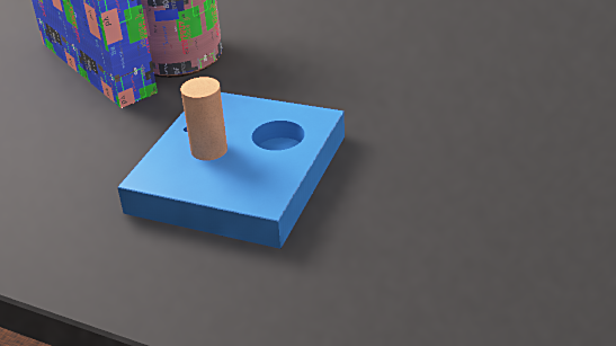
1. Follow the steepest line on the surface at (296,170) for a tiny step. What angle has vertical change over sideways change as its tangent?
0 deg.
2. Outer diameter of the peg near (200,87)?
2.4 centimetres.
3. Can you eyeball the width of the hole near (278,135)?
3.5 centimetres.
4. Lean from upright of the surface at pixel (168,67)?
0 deg.
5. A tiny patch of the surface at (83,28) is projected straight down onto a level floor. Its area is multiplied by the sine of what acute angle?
0 deg.
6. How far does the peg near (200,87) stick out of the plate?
4.7 centimetres.
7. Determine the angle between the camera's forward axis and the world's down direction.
53 deg.
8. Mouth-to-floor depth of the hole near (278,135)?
1.4 centimetres.
